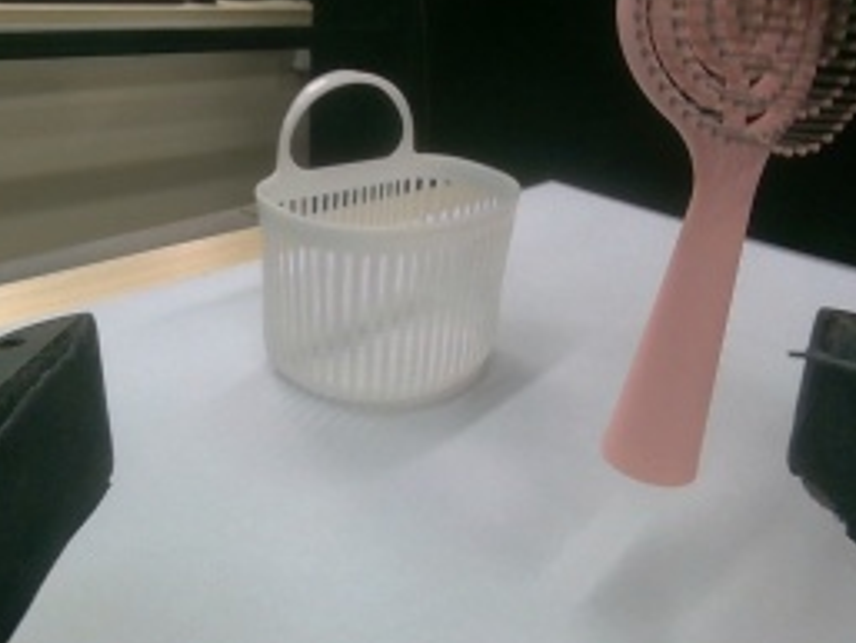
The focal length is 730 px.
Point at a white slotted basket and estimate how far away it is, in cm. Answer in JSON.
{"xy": [388, 284], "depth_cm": 30.9}
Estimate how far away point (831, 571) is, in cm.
26.8
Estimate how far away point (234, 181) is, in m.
1.786
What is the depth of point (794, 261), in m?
0.558
